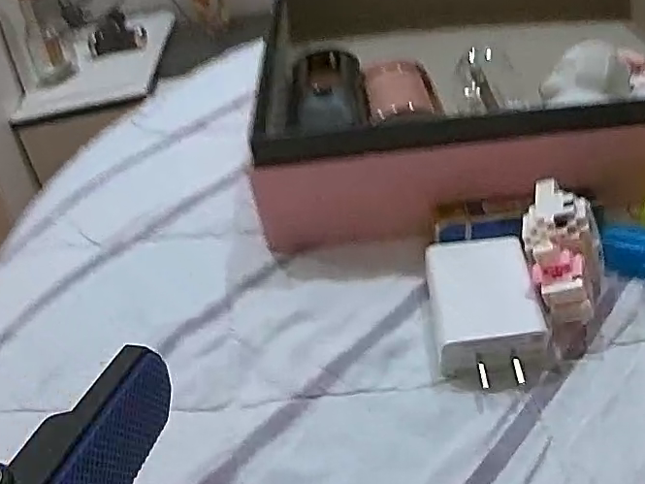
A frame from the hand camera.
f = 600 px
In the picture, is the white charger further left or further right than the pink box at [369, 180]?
Right
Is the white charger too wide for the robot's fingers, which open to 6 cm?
No
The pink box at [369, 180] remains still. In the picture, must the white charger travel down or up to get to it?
Up
